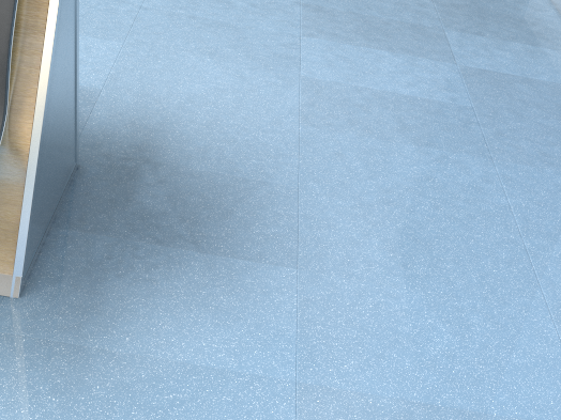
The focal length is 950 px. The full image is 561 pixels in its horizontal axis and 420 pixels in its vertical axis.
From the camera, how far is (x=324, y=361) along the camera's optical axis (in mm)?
2344

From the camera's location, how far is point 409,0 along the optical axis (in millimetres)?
5212

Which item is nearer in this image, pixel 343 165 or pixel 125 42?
pixel 343 165

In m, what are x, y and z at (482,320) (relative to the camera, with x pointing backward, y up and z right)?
(-2.64, -0.31, 0.56)

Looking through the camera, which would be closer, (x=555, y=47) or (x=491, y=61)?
(x=491, y=61)

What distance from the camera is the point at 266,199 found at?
3.00m

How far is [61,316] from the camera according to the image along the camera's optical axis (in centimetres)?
230

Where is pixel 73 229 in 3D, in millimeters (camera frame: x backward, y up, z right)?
(-2643, -54, -581)

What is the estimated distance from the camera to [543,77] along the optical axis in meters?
4.52

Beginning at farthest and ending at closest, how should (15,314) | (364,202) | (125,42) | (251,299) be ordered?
(125,42) → (364,202) → (251,299) → (15,314)

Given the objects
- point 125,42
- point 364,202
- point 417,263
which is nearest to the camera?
point 417,263

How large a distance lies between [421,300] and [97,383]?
3.23 ft

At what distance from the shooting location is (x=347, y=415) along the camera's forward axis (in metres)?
2.19

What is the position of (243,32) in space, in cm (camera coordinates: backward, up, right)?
(-429, 80, -17)

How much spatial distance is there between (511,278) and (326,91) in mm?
1318

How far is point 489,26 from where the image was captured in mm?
5070

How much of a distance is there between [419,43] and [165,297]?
258 centimetres

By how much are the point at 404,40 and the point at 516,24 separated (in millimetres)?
911

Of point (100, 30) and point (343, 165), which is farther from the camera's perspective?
point (100, 30)

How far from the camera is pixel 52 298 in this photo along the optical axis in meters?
2.35

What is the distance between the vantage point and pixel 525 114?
4.06m

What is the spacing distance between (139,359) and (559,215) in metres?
1.71

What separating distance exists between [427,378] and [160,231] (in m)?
0.87
